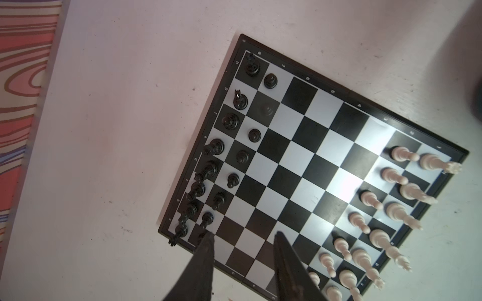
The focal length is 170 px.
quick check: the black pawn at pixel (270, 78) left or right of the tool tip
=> Right
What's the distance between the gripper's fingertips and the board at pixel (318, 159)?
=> 6.0 inches
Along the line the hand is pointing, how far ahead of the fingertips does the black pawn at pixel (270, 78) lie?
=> 5.7 inches
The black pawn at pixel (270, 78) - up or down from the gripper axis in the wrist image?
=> Up
